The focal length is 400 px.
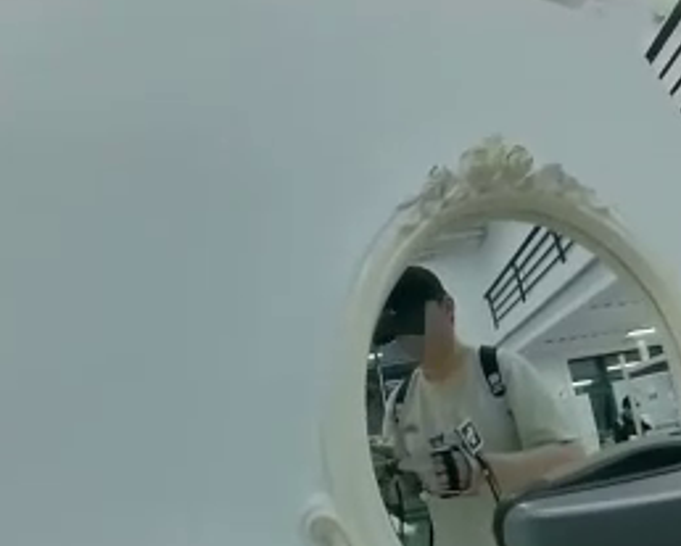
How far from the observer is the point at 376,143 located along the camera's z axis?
1.952 feet

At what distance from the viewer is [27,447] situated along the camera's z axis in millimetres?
451

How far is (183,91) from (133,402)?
54.7 centimetres

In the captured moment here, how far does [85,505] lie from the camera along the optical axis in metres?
0.413

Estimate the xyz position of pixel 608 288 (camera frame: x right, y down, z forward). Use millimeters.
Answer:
(394, 7, 527)

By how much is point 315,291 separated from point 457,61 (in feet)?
1.621

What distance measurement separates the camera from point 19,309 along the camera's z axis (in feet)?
1.785

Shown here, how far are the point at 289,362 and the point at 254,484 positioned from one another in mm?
151

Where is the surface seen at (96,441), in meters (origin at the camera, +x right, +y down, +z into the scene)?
(-0.327, 0.208, 0.448)

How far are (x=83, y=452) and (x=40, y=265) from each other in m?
0.316

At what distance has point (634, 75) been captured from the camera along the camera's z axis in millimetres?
711

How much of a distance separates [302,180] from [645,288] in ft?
1.686

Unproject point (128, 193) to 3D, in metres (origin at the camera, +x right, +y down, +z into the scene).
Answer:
(-0.333, -0.136, 0.608)

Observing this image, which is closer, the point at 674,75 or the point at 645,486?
the point at 645,486

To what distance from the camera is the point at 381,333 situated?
0.468 m

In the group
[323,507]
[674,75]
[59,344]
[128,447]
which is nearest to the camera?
[323,507]

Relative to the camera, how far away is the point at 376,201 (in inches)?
21.65

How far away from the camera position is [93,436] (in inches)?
17.75

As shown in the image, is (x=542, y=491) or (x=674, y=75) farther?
(x=674, y=75)

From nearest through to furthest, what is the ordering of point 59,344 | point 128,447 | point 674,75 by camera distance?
1. point 128,447
2. point 59,344
3. point 674,75

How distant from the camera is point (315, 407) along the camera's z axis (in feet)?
1.445

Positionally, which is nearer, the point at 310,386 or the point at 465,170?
the point at 310,386

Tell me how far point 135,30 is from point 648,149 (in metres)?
1.071
